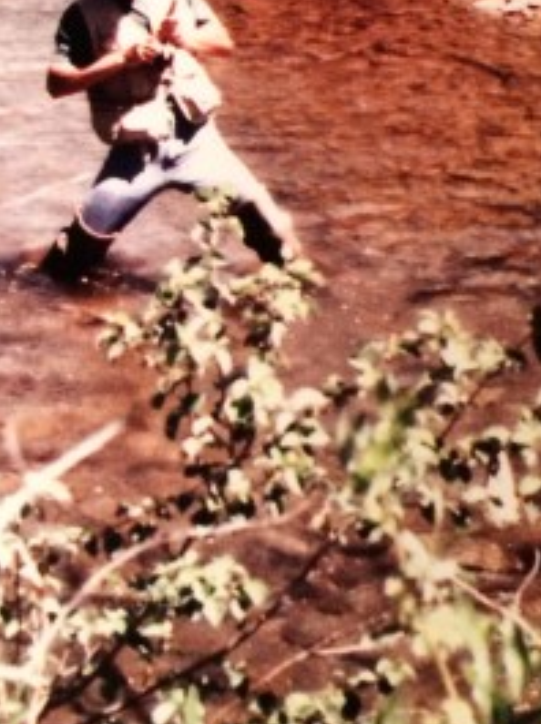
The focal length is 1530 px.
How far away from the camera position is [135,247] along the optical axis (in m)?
8.68

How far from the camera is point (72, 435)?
6784mm

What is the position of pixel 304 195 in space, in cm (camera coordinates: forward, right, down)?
(918, 20, -100)

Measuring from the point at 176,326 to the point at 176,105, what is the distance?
408 centimetres

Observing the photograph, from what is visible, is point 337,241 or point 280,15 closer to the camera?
point 337,241

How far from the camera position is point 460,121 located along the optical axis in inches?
405

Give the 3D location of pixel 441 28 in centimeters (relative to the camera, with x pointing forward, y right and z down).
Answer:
(1229, 139, -271)

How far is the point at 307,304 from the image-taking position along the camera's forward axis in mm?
3591

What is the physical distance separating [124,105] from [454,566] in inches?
223

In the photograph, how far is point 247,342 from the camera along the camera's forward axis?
11.3 feet

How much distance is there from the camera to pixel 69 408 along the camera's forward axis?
6962 millimetres

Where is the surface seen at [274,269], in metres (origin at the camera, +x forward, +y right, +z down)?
(3.51, 0.01, -0.21)

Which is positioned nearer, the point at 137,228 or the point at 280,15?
the point at 137,228

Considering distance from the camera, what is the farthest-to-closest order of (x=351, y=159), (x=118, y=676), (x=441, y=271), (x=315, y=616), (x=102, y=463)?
(x=351, y=159) → (x=441, y=271) → (x=102, y=463) → (x=315, y=616) → (x=118, y=676)

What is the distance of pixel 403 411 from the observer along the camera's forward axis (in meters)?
2.11

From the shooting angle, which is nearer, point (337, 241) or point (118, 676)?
point (118, 676)

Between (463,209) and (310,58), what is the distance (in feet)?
11.2

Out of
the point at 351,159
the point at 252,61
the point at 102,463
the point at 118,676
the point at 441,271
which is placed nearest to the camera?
the point at 118,676

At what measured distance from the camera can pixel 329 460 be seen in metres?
6.19

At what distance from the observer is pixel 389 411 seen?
6.93 feet

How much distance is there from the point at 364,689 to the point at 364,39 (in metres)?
9.34

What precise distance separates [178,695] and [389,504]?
54 centimetres

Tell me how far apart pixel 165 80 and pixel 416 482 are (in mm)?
5206
